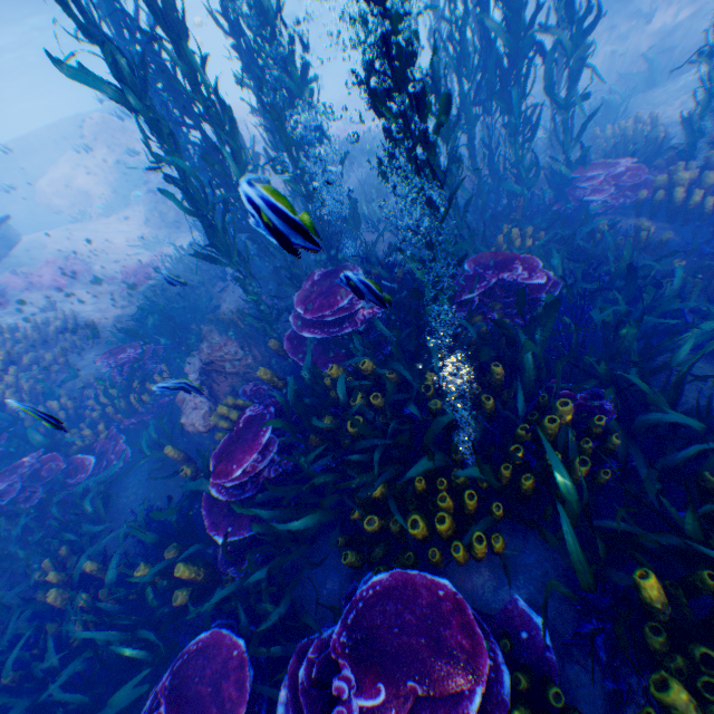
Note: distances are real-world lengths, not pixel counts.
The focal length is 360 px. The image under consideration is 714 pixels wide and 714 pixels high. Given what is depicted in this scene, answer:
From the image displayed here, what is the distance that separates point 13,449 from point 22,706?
4.70 m

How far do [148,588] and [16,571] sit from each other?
291 cm

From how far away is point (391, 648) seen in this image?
2.44 metres

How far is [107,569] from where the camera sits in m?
4.50

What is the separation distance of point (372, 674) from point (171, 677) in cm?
204

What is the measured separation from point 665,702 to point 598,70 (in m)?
18.8

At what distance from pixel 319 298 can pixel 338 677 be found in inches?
149

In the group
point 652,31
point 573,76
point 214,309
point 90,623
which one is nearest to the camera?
point 90,623

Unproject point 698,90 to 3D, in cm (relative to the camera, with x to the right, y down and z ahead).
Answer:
(878, -683, 916)

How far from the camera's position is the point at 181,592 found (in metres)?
4.03

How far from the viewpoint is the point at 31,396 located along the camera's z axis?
25.0ft

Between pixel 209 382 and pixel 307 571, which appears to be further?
pixel 209 382

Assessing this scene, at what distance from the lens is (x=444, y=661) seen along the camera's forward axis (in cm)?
234

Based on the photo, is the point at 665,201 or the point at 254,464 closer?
the point at 254,464

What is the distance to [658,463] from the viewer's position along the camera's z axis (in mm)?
2850

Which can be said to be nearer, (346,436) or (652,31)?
(346,436)

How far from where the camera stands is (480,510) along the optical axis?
3.43 meters

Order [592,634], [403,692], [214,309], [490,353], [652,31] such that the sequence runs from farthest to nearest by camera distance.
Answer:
[652,31] > [214,309] > [490,353] > [592,634] > [403,692]

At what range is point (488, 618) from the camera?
2.93 m

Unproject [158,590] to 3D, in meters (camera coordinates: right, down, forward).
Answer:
(-2.36, 2.79, 4.26)

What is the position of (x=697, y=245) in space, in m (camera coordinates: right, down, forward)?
(5.28, -1.72, 5.54)

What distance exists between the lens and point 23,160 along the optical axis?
80.1 ft

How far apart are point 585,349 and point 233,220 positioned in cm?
512
